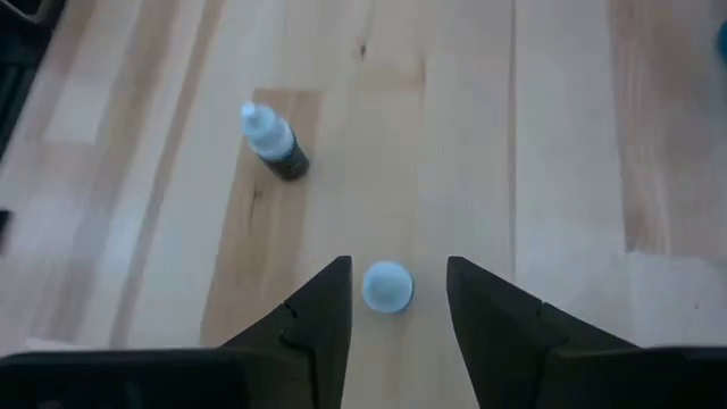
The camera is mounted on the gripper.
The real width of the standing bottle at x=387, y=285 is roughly 18 millimeters.
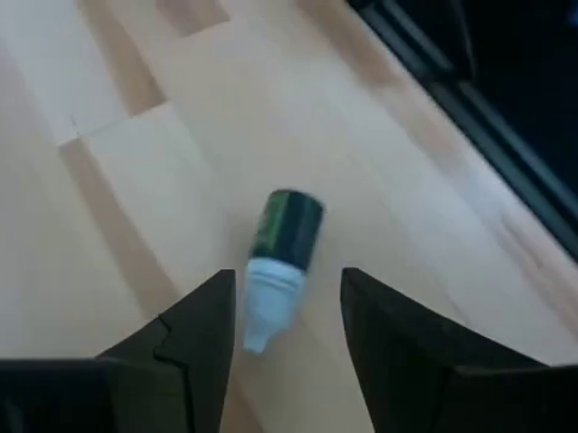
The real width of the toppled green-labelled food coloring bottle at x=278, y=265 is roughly 18 millimeters.
